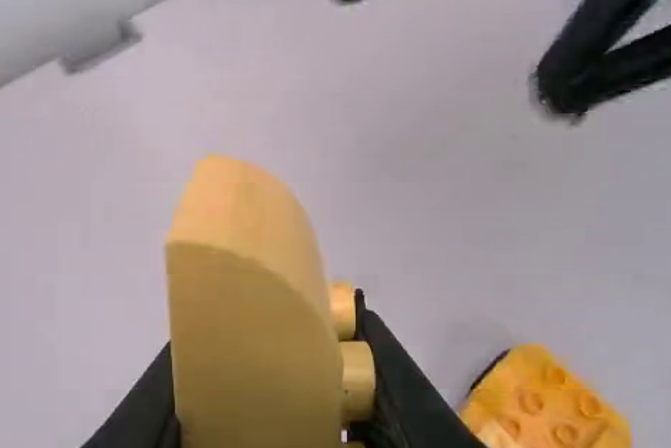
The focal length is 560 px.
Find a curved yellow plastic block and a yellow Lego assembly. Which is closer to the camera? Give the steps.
Curved yellow plastic block: at (255, 348), depth ≈ 6.1 cm
Yellow Lego assembly: at (532, 412), depth ≈ 22.8 cm
Depths: 6.1 < 22.8
Answer: curved yellow plastic block
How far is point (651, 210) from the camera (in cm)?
31.7
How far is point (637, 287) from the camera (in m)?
0.290
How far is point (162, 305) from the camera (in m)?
0.305
